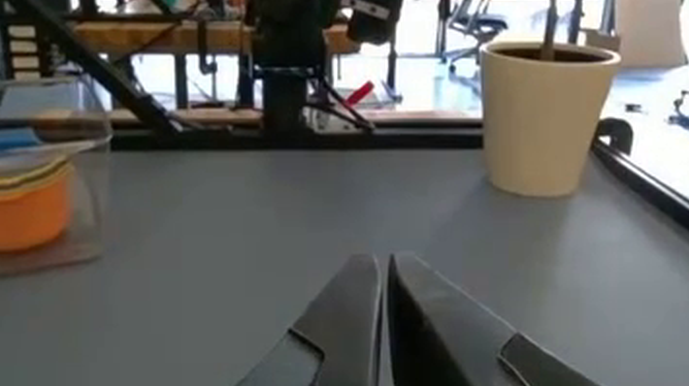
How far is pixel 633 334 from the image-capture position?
405 mm

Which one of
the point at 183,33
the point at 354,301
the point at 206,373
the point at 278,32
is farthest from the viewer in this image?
the point at 183,33

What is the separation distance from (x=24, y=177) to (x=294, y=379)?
43.1 cm

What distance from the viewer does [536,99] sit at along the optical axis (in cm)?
59.5

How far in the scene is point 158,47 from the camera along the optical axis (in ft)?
8.40

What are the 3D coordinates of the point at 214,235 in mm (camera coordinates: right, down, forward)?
(-105, 34, 512)

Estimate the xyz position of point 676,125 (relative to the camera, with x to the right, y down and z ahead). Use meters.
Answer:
(2.398, -0.492, 4.607)

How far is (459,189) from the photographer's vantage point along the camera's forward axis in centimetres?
62.6

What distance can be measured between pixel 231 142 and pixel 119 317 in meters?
0.36

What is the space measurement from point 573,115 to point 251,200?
1.021ft

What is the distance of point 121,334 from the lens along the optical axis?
382mm

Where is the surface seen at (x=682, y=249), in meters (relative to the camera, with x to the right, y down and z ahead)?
(0.277, 0.046, 0.524)

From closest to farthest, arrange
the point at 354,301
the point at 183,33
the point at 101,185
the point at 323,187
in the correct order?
the point at 354,301
the point at 101,185
the point at 323,187
the point at 183,33

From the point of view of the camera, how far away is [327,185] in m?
0.62

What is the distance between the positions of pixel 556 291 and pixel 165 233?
0.991 feet

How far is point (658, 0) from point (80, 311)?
4.89m

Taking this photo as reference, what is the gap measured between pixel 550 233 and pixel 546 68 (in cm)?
15.3

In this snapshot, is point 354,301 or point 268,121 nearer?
point 354,301

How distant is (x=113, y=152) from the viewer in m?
0.71

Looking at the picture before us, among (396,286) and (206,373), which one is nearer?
(396,286)

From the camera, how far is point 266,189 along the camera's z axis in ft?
1.99

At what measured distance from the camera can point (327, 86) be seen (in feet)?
2.47

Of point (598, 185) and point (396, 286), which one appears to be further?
point (598, 185)
